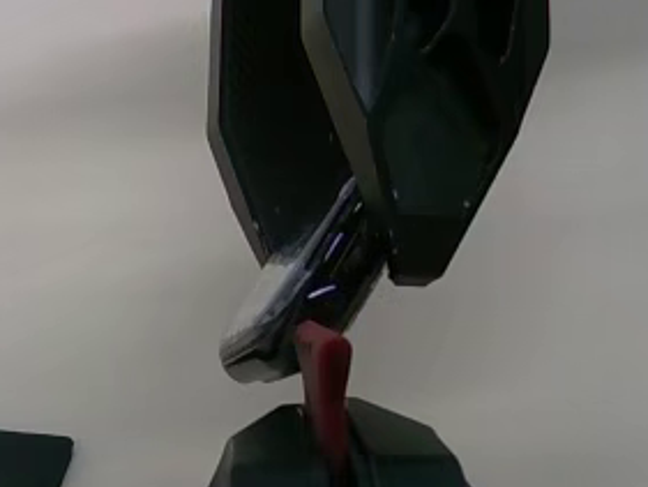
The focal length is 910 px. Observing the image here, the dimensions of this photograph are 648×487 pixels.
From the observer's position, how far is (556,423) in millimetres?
165

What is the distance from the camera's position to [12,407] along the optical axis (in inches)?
7.83

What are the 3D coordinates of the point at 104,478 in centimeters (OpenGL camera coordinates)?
(-4.6, -4.9, -18.1)

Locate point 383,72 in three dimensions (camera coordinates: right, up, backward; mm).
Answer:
(6, 17, -93)

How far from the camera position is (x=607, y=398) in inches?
6.57

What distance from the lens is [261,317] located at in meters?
0.110

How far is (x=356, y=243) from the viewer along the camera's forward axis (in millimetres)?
106

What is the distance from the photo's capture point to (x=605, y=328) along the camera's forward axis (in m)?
0.176

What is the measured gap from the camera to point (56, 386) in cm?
20.0

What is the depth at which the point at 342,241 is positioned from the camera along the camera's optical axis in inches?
4.19

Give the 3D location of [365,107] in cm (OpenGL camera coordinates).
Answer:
(0.4, 1.3, -9.2)

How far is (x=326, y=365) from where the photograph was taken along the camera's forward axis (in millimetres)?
85
